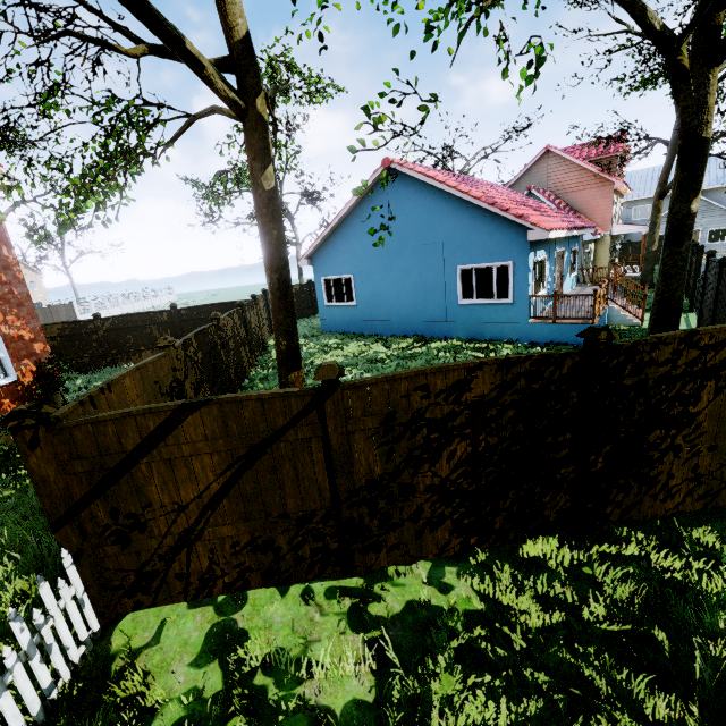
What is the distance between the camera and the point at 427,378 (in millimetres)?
3766

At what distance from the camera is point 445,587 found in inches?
167

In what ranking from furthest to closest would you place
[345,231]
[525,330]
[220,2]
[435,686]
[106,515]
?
[345,231]
[525,330]
[220,2]
[106,515]
[435,686]

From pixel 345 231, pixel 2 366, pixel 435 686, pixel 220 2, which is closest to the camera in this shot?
pixel 435 686

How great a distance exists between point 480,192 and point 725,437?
11.2 metres

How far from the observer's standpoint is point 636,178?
40188 millimetres

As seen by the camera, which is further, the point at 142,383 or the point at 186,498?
the point at 142,383

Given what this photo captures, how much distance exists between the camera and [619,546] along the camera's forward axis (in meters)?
4.30

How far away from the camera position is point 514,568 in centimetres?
406

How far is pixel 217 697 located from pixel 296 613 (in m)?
0.96

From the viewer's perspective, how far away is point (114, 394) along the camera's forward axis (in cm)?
471

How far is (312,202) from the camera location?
3033 cm

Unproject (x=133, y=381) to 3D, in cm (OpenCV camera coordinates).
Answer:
(-330, 27, 522)

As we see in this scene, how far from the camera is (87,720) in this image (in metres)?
3.01

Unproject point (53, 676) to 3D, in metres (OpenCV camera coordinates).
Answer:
(-3.00, 3.04, 3.52)

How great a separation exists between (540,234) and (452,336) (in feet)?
15.5

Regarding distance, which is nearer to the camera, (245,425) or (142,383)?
(245,425)

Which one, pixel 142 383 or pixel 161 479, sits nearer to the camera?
pixel 161 479

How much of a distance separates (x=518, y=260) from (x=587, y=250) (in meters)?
14.3

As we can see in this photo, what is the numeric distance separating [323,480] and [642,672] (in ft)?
10.8

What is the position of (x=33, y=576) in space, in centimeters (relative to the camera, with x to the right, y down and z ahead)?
(-417, 270, 459)

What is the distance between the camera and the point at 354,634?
12.1ft

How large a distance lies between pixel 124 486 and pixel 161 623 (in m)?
1.59
